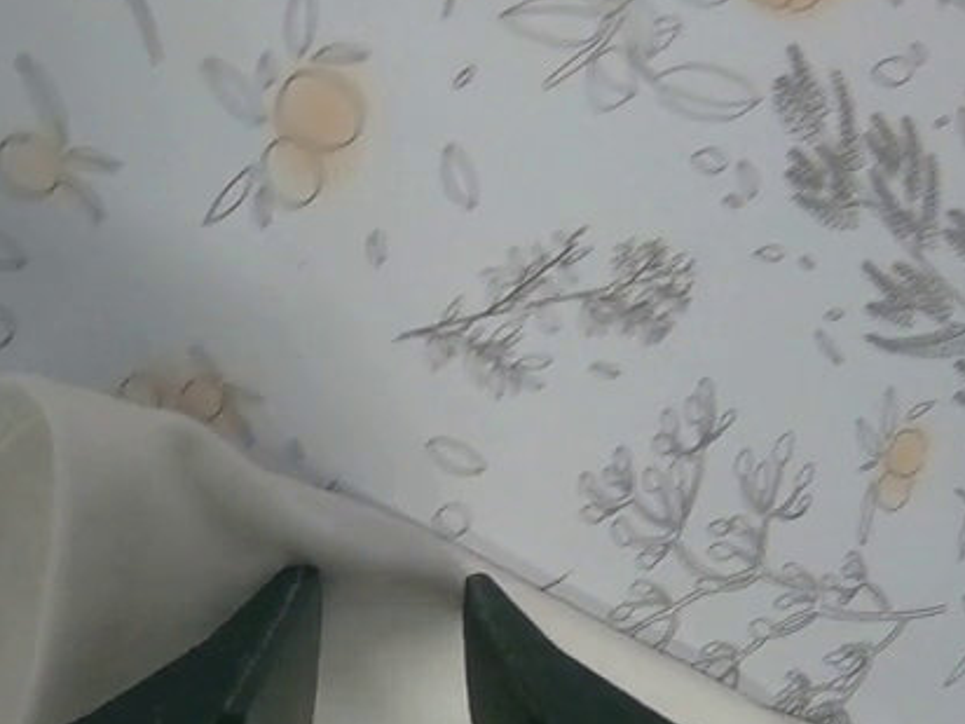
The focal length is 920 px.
[INFO] the white cloth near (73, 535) offset from gripper (L/R): 44 millimetres to the left
[INFO] camera depth of the white cloth: 132 millimetres
